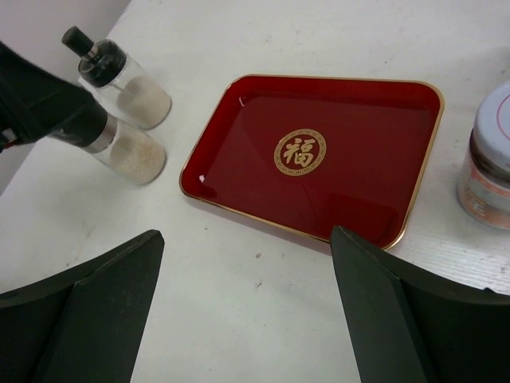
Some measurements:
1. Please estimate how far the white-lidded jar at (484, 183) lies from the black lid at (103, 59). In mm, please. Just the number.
394
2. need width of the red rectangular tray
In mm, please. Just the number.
162
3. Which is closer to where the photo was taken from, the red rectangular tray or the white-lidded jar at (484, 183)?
white-lidded jar
